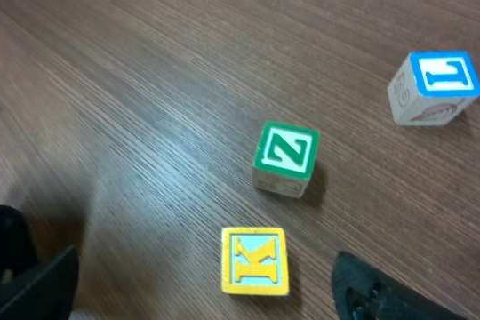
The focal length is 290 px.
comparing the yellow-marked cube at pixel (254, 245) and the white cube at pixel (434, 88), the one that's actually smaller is the yellow-marked cube.
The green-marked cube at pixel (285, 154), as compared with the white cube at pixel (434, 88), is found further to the left in the image.
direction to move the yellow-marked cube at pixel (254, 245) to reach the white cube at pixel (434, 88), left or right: right
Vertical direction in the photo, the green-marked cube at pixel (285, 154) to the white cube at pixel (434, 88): up.
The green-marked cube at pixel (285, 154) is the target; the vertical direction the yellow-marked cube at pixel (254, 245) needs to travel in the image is up.
